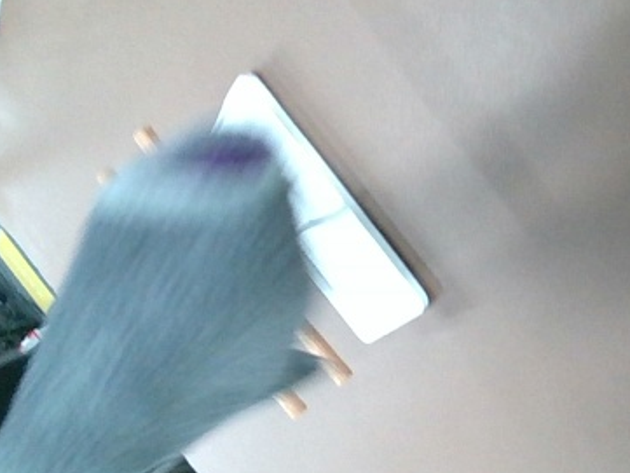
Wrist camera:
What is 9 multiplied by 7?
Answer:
63
Tell me the distance from the viewpoint to the spot at pixel (164, 124).
Answer:
~69.1 cm
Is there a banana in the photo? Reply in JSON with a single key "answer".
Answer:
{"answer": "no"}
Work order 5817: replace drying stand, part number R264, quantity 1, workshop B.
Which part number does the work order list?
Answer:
R264
Which is the closer of the two, the spot at pixel (248, 246) or the spot at pixel (552, 128)?
Answer:
the spot at pixel (248, 246)
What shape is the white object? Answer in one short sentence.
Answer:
It is a long rectangle with rounded corners.
Work out how far the spot at pixel (245, 334) is from the camera's viewpoint.
Answer:
~18.8 cm
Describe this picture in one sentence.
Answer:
A blurry grey cloth with a purple patch hangs in front of a white rounded object and some wooden rods on a plain brownish surface.
Which of the towel at (140, 341) and the spot at pixel (219, 4) is at the front, depth-wise?
Answer:
the towel at (140, 341)
